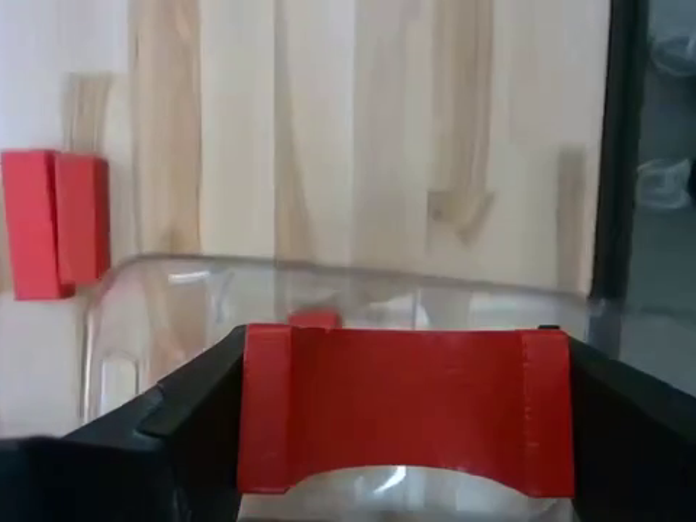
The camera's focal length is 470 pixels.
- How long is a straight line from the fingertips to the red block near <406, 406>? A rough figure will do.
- 2 centimetres
